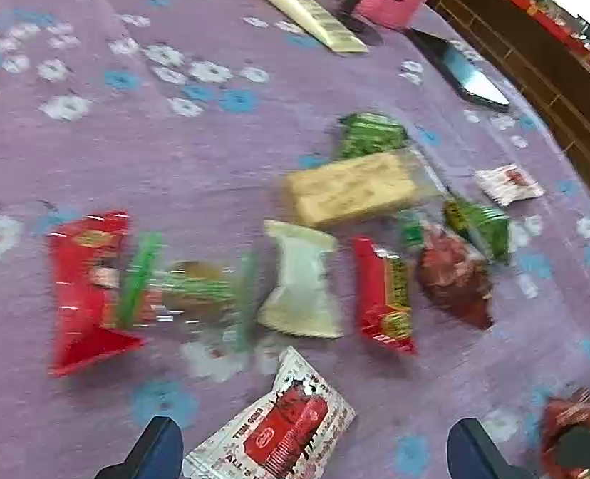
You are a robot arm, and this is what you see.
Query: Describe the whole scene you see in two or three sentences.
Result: Several small wrapped packets, in red, green, white, brown and yellowish colours, are scattered over a purple cloth with white and blue flowers. A dark, phone-like object lies near the far edge of the cloth, with a brown surface beyond it. The dark tips of my gripper show at the bottom of the view.
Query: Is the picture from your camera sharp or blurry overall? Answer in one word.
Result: Blurry
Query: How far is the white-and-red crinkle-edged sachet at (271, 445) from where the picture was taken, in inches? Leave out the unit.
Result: 5.0
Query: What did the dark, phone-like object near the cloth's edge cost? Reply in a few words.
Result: I can't tell its price.
